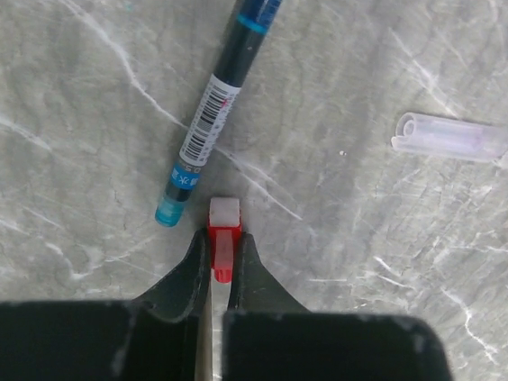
Which object has the smaller footprint in reality, the white label or the cap near x=423, y=134?
white label
Would the cap near x=423, y=134 need to be nudged right or left to be horizontally centred in the image?
left
Tell me the move, in the camera's own directions (left/right, up/down, forward/back), that brings the cap near x=423, y=134 to where the white label near x=220, y=95 is. Give it in millimetres. Positive means right and up and forward.
-70, 8, -17
